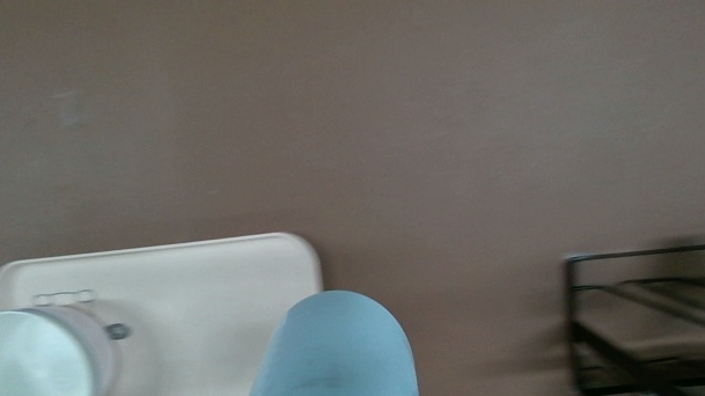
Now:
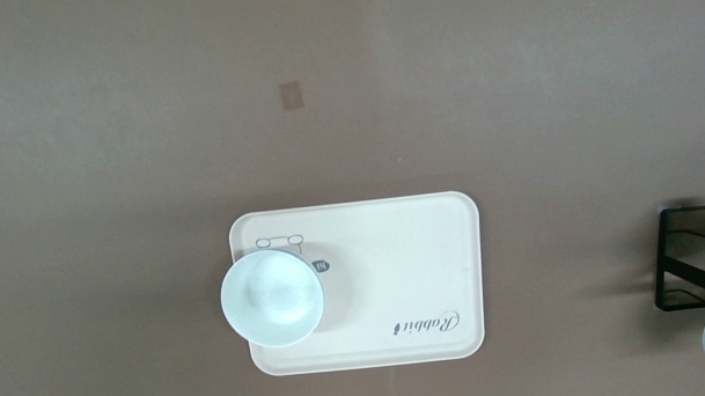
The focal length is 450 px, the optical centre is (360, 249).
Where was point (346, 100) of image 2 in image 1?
[142, 114]
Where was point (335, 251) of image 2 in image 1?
[136, 312]
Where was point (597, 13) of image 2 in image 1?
[457, 3]
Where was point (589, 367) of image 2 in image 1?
out of view
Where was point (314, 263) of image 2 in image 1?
[108, 328]
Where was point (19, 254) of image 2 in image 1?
out of view
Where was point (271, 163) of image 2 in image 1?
[50, 196]
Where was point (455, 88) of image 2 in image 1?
[280, 99]
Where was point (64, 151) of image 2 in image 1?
out of view
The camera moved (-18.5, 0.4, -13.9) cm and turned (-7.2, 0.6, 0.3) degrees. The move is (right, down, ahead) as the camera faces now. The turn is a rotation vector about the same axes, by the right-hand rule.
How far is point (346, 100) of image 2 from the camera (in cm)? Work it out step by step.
Same point in image 1: (142, 114)
Lens distortion: small
Without the rotation = (142, 114) rotated by (7.2, -0.6, -0.3) degrees = (125, 50)
Disparity in x = 125 - 346 = -221 px
Pixels from centre = 125 - 360 = -235 px
Depth = (focal length * move right - pixels from centre * move ahead) / disparity = (450 * (-18.5) - (-235) * (-13.9)) / (-221) = (-8325 - 3266.5) / (-221) = -11591.5 / (-221) = 52.5 cm
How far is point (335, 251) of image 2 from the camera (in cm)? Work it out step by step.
Same point in image 1: (136, 312)
Lens distortion: small
Without the rotation = (136, 312) rotated by (7.2, -0.6, -0.3) degrees = (132, 256)
Disparity in x = 132 - 335 = -203 px
Pixels from centre = 132 - 360 = -228 px
Depth = (focal length * move right - pixels from centre * move ahead) / disparity = (450 * (-18.5) - (-228) * (-13.9)) / (-203) = (-8325 - 3169.2) / (-203) = -11494.2 / (-203) = 56.6 cm
